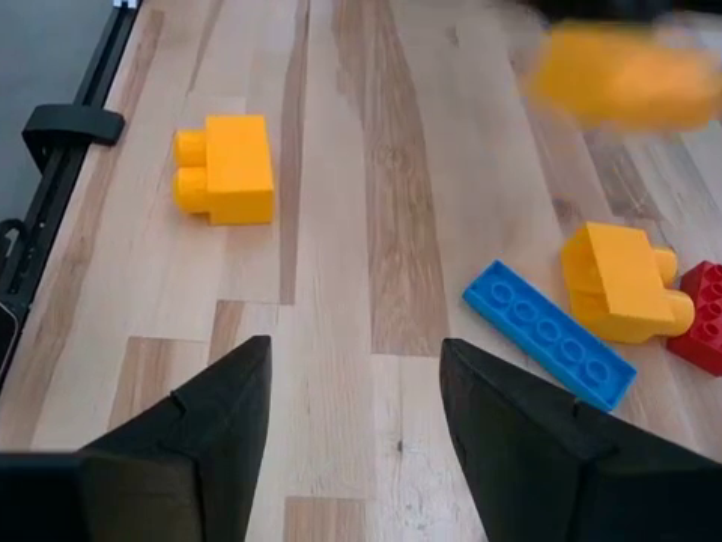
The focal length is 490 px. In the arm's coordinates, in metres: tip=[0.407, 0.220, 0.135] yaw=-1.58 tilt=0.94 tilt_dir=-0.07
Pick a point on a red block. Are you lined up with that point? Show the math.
Red block: at (710, 347)
Going straight down, the gripper lands at: (307, 480)
Error right in the picture ≈ 0.226 m
Error up in the picture ≈ 0.069 m
Picture right, in the arm's axes = (cos(yaw), sin(yaw)) = (cos(-1.58), sin(-1.58)) = (-0.009, -1.000)
Picture up, in the arm's axes = (-sin(yaw), cos(yaw)) = (1.000, -0.009)
Move = error right * picture right + error up * picture up = 0.226 * (-0.009, -1.000) + 0.069 * (1.000, -0.009) = (0.067, -0.227) m
Goal = tip + move = (0.407, 0.220) + (0.067, -0.227) = (0.474, -0.007) m
Distance to move = sqrt(0.067^2 + (-0.227)^2) = 0.237 m
Lined up (within 0.02 m)? 0.237 >= 0.02, so no
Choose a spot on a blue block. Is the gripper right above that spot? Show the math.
Blue block: at (597, 375)
Going straight down, the gripper lands at: (307, 480)
Error right in the picture ≈ 0.160 m
Error up in the picture ≈ 0.054 m
Picture right, in the arm's axes = (cos(yaw), sin(yaw)) = (cos(-1.58), sin(-1.58)) = (-0.009, -1.000)
Picture up, in the arm's axes = (-sin(yaw), cos(yaw)) = (1.000, -0.009)
Move = error right * picture right + error up * picture up = 0.160 * (-0.009, -1.000) + 0.054 * (1.000, -0.009) = (0.053, -0.160) m
Goal = tip + move = (0.407, 0.220) + (0.053, -0.160) = (0.460, 0.060) m
Distance to move = sqrt(0.053^2 + (-0.160)^2) = 0.169 m
Lined up (within 0.02 m)? 0.169 >= 0.02, so no
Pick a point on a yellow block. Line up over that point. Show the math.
Yellow block: at (223, 155)
Going straight down, the gripper lands at: (307, 480)
Error right in the picture ≈ -0.055 m
Error up in the picture ≈ 0.173 m
Picture right, in the arm's axes = (cos(yaw), sin(yaw)) = (cos(-1.58), sin(-1.58)) = (-0.009, -1.000)
Picture up, in the arm's axes = (-sin(yaw), cos(yaw)) = (1.000, -0.009)
Move = error right * picture right + error up * picture up = -0.055 * (-0.009, -1.000) + 0.173 * (1.000, -0.009) = (0.173, 0.053) m
Goal = tip + move = (0.407, 0.220) + (0.173, 0.053) = (0.580, 0.273) m
Distance to move = sqrt(0.173^2 + 0.053^2) = 0.181 m
Lined up before the move (within 0.02 m)? 0.181 >= 0.02, so no
